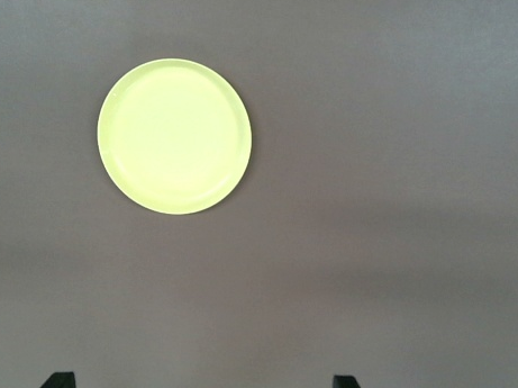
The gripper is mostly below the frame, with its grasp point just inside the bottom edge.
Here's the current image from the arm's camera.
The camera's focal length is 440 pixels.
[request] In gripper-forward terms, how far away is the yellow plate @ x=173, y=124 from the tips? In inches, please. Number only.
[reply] 15.2
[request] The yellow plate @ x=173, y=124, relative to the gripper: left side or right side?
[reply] left
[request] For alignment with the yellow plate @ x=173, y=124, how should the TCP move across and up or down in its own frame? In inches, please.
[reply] left by 2.5, then up by 5.6
